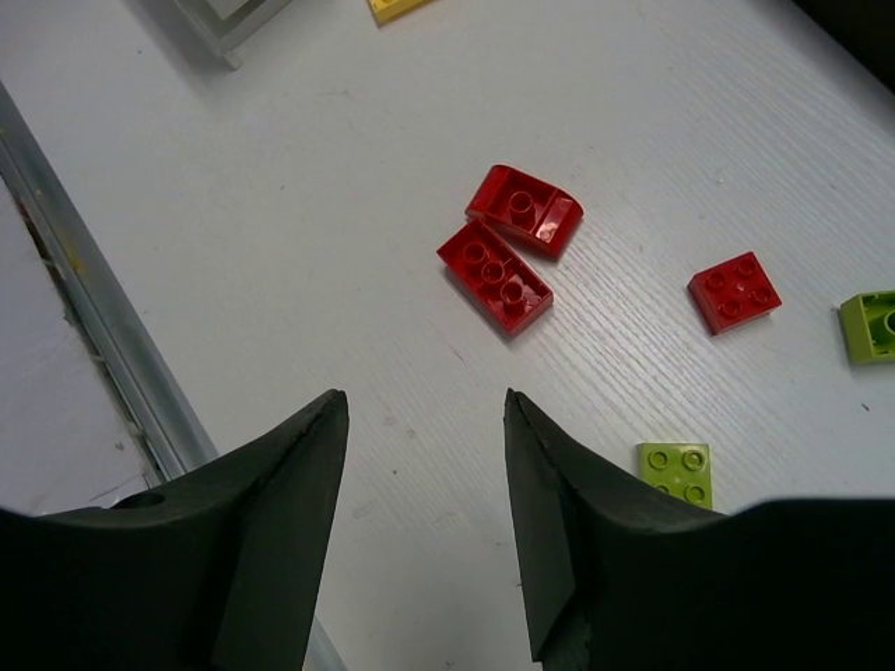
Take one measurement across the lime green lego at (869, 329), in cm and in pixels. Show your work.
Physical span ≈ 3.4 cm
Endpoints: (866, 293), (872, 363)
Apparent span = sqrt((872 - 866)^2 + (363 - 293)^2) = 70 px
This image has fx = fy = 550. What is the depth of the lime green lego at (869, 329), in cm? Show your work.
Depth = focal length * physical span / apparent span = 550 * 3.4 / 70 = 26.7 cm
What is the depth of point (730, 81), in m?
0.319
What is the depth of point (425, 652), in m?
0.292
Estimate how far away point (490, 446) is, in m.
0.307
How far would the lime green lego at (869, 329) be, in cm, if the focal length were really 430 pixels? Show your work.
Depth = focal length * physical span / apparent span = 430 * 3.4 / 70 = 20.9 cm
